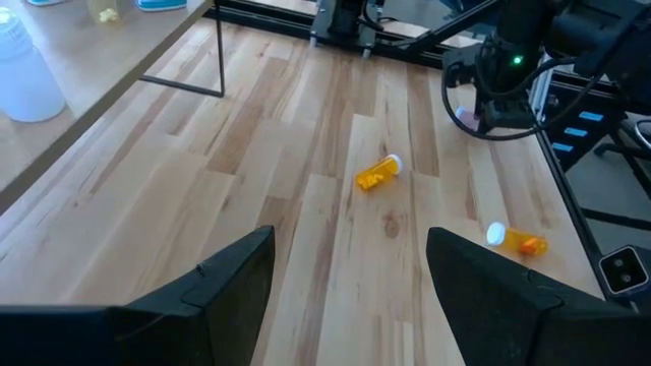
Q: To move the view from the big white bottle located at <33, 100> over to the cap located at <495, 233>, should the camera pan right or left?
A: right
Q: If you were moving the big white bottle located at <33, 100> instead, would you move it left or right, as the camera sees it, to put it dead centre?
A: right
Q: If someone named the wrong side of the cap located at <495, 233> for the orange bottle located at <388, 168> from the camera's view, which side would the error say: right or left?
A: right
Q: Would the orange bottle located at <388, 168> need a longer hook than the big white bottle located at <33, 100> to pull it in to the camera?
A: yes
